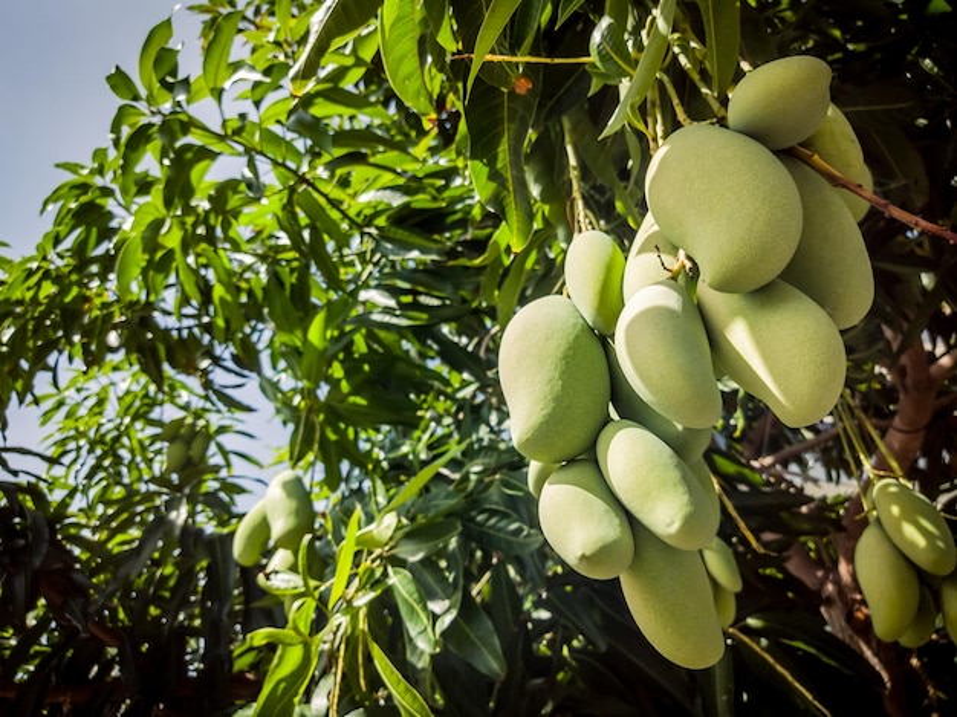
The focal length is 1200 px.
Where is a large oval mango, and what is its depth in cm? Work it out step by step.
Position in the image: (552, 381)
Edge pixels: (546, 297), (560, 462)
Size in the image = sqrt((560 - 546)^2 + (462 - 297)^2) = 166 px
Actual size ≈ 11.5 cm
Depth = focal length * actual size / size in the image = 1200 * 11.5 / 166 = 83.1 cm
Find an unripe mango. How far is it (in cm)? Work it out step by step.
Position in the image: (829, 251)
Edge pixels: (798, 159), (850, 326)
Size in the image = sqrt((850 - 798)^2 + (326 - 159)^2) = 175 px
Actual size ≈ 11.4 cm
Depth = focal length * actual size / size in the image = 1200 * 11.4 / 175 = 78.2 cm
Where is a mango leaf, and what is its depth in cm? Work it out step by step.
Position in the image: (502, 155)
Edge pixels: (491, 86), (515, 249)
Size in the image = sqrt((515 - 491)^2 + (249 - 86)^2) = 165 px
Actual size ≈ 15.1 cm
Depth = focal length * actual size / size in the image = 1200 * 15.1 / 165 = 109.8 cm
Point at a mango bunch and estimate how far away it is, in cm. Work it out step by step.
Position in the image: (687, 332)
Edge pixels: (600, 575), (806, 57)
Size in the image = sqrt((806 - 600)^2 + (575 - 57)^2) = 557 px
Actual size ≈ 36.7 cm
Depth = focal length * actual size / size in the image = 1200 * 36.7 / 557 = 79.1 cm
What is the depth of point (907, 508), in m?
1.235
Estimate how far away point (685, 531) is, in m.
0.762
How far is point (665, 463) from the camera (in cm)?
78.8
